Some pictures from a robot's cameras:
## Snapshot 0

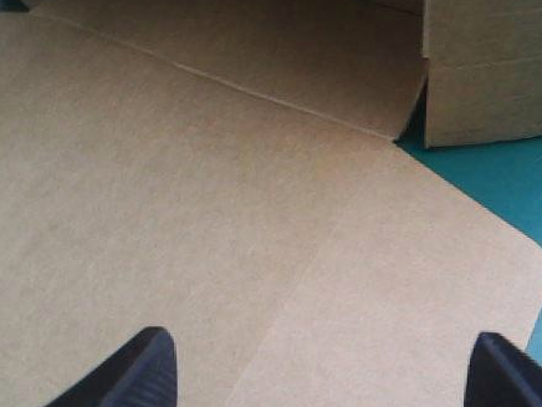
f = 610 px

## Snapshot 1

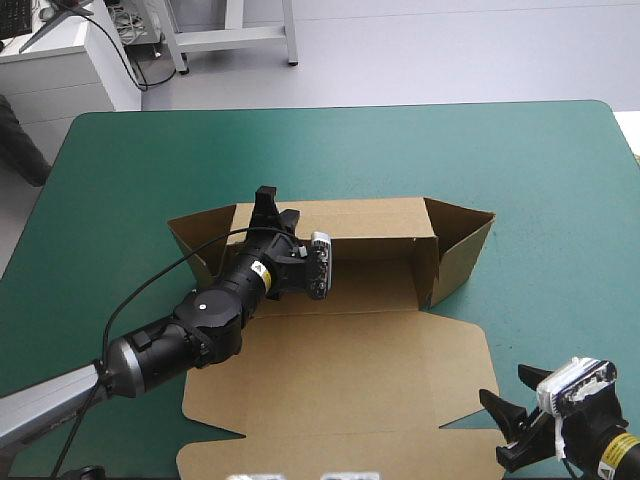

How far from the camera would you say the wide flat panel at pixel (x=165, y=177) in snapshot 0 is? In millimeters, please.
The distance from the camera to the wide flat panel at pixel (x=165, y=177) in snapshot 0 is 329 millimeters.
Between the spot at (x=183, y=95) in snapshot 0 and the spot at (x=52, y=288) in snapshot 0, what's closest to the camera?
Measured from the camera, the closer of the spot at (x=183, y=95) in snapshot 0 and the spot at (x=52, y=288) in snapshot 0 is the spot at (x=52, y=288) in snapshot 0.
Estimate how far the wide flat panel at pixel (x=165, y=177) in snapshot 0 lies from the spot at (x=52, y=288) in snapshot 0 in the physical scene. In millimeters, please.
As the crow flies, the spot at (x=52, y=288) in snapshot 0 to the wide flat panel at pixel (x=165, y=177) in snapshot 0 is 77 millimeters.
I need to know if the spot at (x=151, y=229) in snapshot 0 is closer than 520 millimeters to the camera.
Yes.
